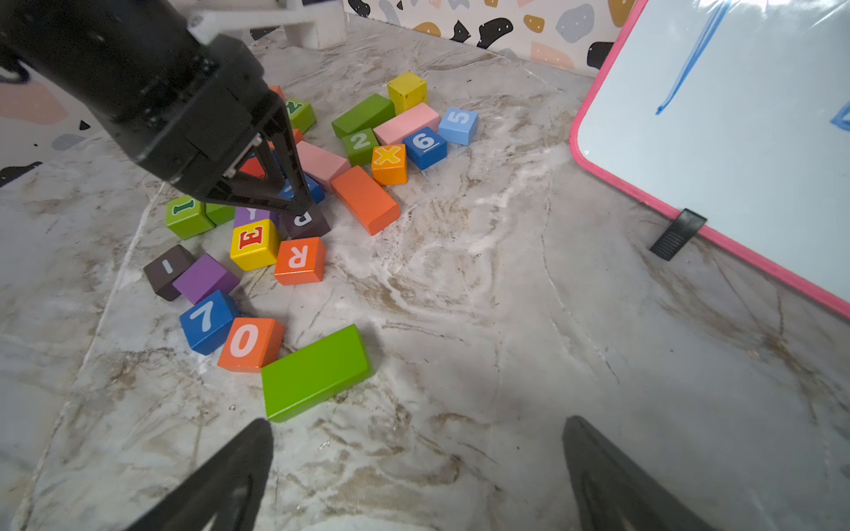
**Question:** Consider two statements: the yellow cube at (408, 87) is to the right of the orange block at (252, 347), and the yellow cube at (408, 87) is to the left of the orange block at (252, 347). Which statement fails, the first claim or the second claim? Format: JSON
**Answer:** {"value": "the second claim"}

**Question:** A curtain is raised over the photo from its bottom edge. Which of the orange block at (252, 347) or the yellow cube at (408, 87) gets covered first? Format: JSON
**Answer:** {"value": "the orange block"}

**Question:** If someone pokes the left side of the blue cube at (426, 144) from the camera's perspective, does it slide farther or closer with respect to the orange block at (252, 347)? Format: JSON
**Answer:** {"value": "farther"}

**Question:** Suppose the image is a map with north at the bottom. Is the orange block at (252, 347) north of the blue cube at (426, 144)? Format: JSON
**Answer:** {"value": "yes"}

